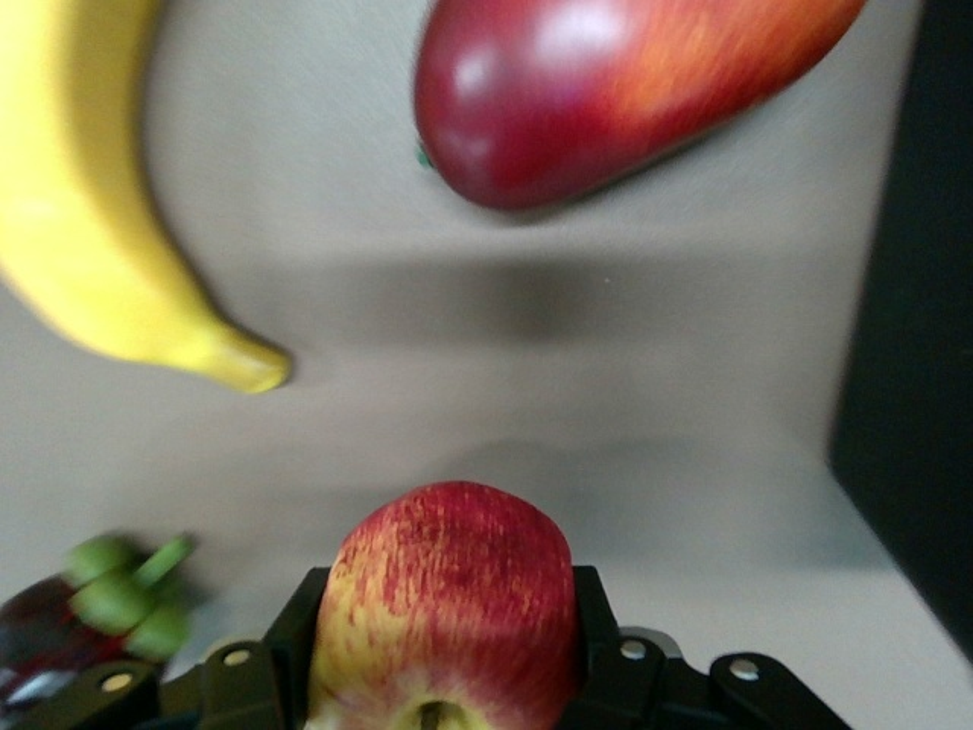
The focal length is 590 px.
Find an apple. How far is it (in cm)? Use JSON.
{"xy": [447, 631], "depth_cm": 11.9}
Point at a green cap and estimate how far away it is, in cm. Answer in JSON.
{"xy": [133, 599], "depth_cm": 20.6}
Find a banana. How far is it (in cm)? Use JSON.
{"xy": [88, 257], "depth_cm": 16.2}
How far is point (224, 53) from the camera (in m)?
0.169
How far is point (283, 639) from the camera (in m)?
0.121
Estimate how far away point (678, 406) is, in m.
0.202
